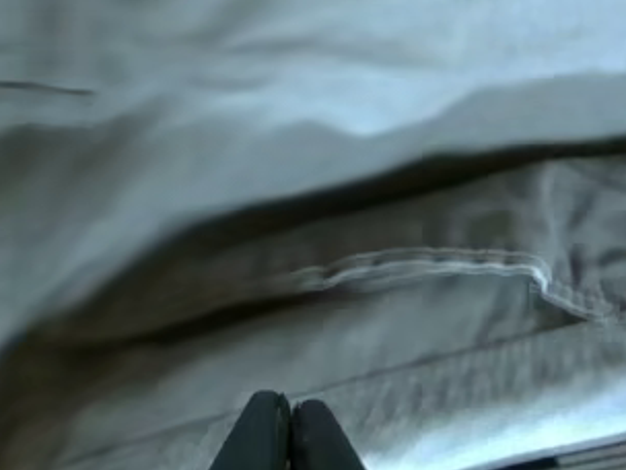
**What is the depth value of pixel column 227, row 114?**
~17.3cm.

**What is the depth value of pixel column 279, row 435?**
~8.0cm.

**What is the depth value of pixel column 443, row 25?**
~16.9cm.

